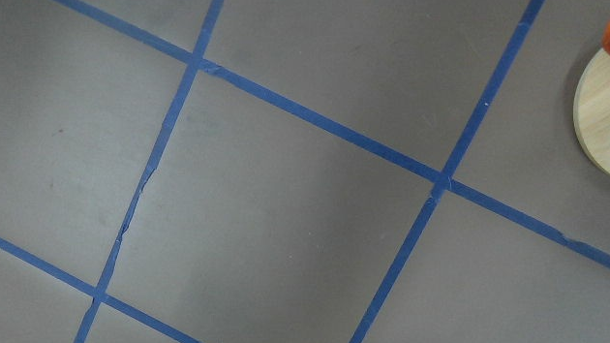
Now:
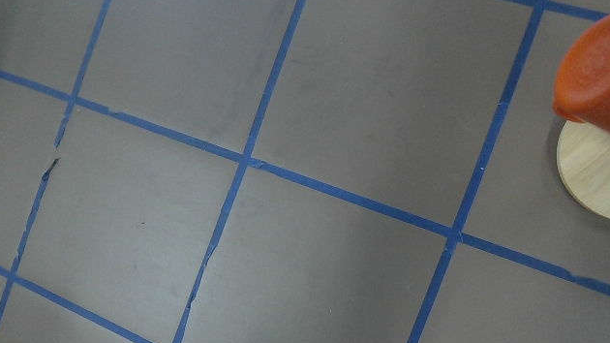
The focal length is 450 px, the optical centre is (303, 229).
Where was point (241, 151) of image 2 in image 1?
[191, 49]
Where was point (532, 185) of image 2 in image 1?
[540, 131]
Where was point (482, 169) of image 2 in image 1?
[487, 104]
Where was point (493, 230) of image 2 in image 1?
[487, 179]
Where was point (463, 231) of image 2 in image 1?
[453, 177]
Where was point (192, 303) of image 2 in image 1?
[124, 235]
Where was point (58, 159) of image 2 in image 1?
out of view
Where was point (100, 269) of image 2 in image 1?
[6, 185]
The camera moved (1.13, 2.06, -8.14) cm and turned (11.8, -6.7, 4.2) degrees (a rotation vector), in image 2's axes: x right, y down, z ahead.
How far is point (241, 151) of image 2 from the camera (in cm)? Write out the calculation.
Same point in image 1: (191, 49)
Lens distortion: small
Without the rotation = (191, 49) rotated by (-11.8, 6.7, -4.2) degrees = (242, 158)
Shift in y = 158 - 151 = 7 px, too small to triangulate
Estimated depth ≈ 50.7 cm
